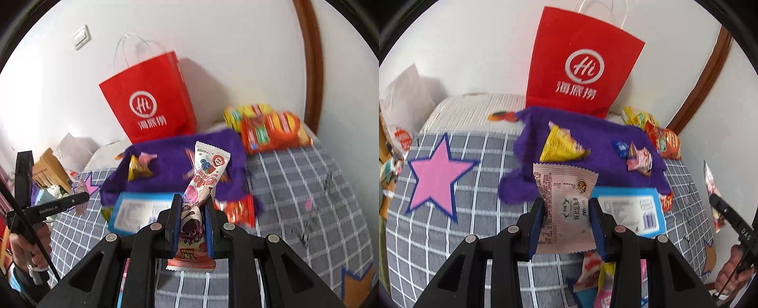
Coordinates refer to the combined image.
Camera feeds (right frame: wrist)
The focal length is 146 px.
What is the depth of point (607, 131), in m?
0.368
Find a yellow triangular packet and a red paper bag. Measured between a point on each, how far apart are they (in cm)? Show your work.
Yellow triangular packet: at (558, 144), depth ≈ 25.5 cm
Red paper bag: at (582, 67), depth ≈ 25.5 cm
Difference across the image ≈ 17.8 cm
Depth difference = 25.5 - 25.5 = 0.0 cm
Distance = √(difference across the image² + depth difference²) = √(17.8² + 0.0²) = 17.8 cm
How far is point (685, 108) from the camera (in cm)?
48.7
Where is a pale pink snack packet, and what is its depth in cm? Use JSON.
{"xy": [565, 203], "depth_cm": 10.9}
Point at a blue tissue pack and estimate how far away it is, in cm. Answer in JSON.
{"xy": [630, 211], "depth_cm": 19.2}
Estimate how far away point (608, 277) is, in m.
0.135
